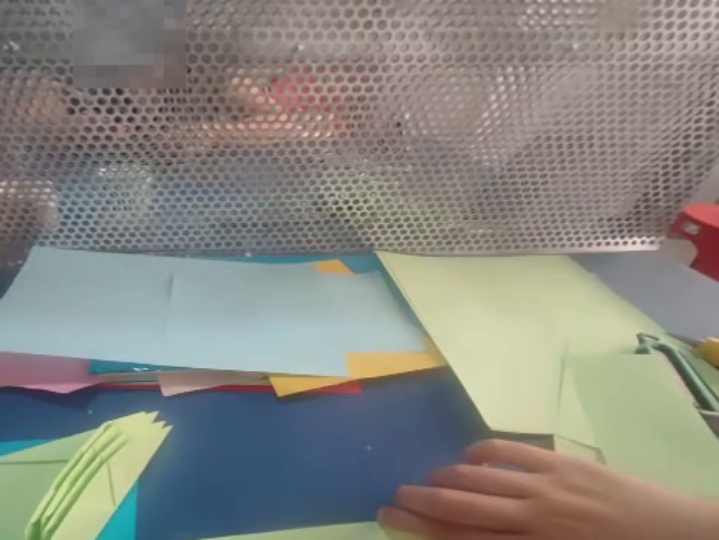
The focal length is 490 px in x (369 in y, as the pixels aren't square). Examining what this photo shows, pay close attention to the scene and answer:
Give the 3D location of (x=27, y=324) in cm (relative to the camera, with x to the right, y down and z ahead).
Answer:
(-28.3, 6.0, 35.9)

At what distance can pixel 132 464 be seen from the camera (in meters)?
0.243

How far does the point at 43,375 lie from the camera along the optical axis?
305mm

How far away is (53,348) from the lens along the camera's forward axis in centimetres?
33.2

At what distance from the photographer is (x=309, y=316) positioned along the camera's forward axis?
42.3cm

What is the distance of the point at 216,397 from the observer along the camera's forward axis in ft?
1.056

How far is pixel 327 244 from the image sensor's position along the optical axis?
0.567 m

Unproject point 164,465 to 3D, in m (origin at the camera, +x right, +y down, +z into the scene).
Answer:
(-0.117, 0.158, 0.264)

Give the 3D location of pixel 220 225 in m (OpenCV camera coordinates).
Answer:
(-0.166, -0.070, 0.562)

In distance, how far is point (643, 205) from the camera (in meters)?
0.661

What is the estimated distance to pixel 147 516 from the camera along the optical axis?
23.1cm

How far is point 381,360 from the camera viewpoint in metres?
0.371
